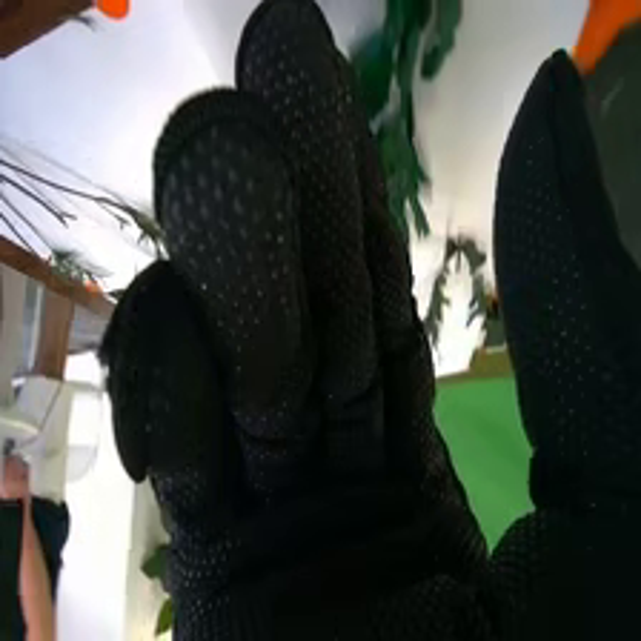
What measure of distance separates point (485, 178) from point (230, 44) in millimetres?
139

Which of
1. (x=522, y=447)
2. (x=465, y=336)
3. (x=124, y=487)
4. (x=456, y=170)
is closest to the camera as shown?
(x=456, y=170)

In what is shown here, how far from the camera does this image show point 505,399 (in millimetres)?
1209

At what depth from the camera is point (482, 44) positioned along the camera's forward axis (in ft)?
0.41

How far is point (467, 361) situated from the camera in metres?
0.41

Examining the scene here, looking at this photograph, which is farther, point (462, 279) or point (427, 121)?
point (462, 279)

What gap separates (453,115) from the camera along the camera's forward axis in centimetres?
14.9

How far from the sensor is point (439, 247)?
22.6 cm

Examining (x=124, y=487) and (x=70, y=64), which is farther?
(x=124, y=487)

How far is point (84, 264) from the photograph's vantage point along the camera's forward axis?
233mm

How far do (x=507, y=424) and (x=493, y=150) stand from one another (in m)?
1.22

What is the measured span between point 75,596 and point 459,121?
3510 millimetres

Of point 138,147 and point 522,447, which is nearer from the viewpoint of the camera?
point 138,147

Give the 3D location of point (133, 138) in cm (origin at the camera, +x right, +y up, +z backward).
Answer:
(-9.0, 4.8, -15.1)

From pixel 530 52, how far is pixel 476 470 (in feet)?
4.14

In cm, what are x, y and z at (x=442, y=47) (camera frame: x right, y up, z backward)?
(4.6, 6.0, -12.6)

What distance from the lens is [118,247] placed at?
21.4 cm

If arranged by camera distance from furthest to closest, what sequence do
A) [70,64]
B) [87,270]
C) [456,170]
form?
[87,270], [456,170], [70,64]

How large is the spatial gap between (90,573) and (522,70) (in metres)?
3.45

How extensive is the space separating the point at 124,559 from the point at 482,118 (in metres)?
3.24

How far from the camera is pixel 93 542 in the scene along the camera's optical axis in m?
2.69

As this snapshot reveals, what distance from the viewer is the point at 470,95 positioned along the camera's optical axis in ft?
0.47

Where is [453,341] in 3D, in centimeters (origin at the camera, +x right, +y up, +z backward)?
(14.1, -1.4, -35.0)
